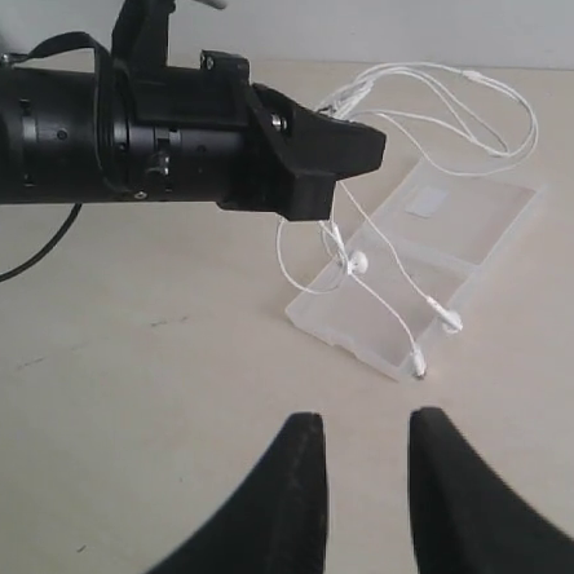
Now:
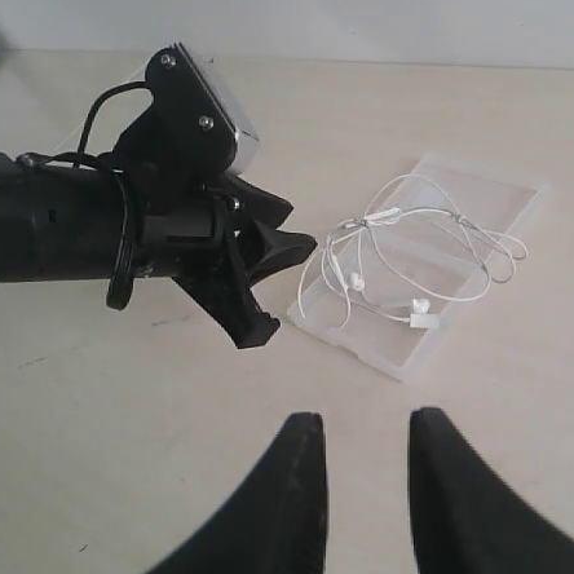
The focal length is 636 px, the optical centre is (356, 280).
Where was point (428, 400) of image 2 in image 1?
[427, 400]
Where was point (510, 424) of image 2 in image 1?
[508, 424]
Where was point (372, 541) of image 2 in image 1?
[371, 541]
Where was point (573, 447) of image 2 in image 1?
[571, 448]
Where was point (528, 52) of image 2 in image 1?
[526, 52]
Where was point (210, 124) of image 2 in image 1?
moved
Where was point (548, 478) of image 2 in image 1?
[547, 479]
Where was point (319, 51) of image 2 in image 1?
[318, 51]
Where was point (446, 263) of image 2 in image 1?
[444, 263]
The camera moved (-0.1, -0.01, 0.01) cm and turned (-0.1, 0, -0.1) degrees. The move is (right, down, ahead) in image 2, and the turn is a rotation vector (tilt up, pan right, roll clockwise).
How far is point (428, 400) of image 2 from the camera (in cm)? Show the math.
In image 1: (427, 400)
Lens distortion: small
With the camera's turn undone = (427, 400) rotated by (0.1, 0, 0.1) degrees = (427, 399)
Parallax in x = 427 - 428 = -1 px, too small to triangulate
Depth by eye ~ 40.5 cm
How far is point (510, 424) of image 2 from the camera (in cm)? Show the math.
In image 1: (508, 424)
Lens distortion: small
With the camera's turn undone = (508, 424) rotated by (0.1, 0, 0.1) degrees = (508, 423)
Parallax in x = 508 - 510 = -2 px, too small to triangulate
Depth by eye ~ 37.7 cm
